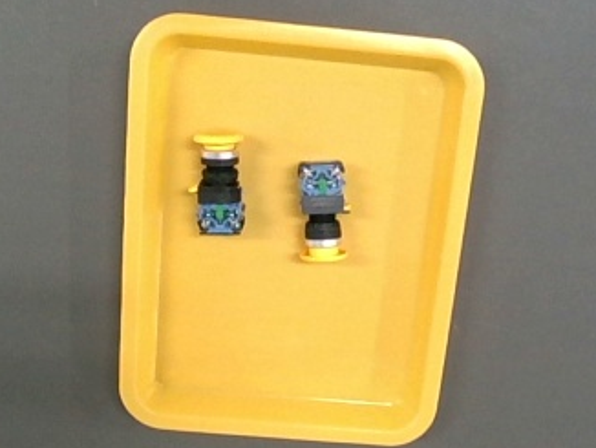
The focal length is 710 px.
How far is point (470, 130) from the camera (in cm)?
54.0
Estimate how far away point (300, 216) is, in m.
0.58
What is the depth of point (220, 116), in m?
0.56
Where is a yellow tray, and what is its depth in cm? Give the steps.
Pixel: (247, 339)
Edges: (277, 436), (311, 27)
Size in the image = sqrt((311 - 277)^2 + (436 - 27)^2) = 410 px
True size: about 33.4 cm
Depth = focal length * true size / size in the image = 710 * 33.4 / 410 = 57.8 cm
